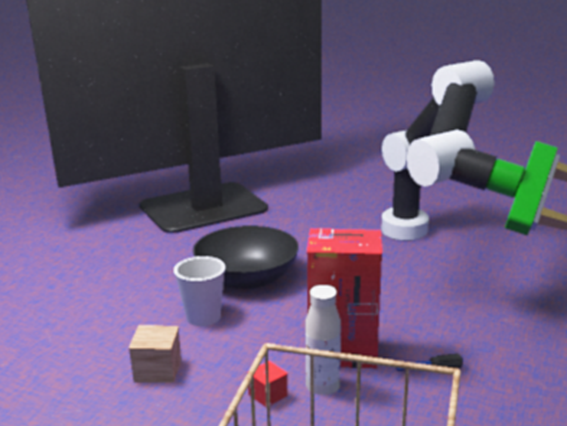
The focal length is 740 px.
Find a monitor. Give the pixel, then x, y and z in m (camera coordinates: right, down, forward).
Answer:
(179, 81), at (-0.186, -0.234, 1.363)

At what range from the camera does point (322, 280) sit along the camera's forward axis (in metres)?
0.923

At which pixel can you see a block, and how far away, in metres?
(276, 384), 0.898 metres

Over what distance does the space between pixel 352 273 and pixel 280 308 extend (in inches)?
9.14

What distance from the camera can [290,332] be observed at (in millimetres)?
1054

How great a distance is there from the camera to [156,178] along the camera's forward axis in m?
1.638

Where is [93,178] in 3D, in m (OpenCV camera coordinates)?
(-0.338, -0.061, 1.346)

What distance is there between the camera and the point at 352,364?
38.10 inches

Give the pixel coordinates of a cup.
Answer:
(201,290)

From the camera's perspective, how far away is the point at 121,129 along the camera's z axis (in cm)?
134.1

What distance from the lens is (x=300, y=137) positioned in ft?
5.005

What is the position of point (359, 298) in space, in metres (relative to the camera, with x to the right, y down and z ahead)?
(0.096, 0.107, 0.927)

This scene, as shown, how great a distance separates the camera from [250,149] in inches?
58.22

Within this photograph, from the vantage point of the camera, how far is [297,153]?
1773 mm
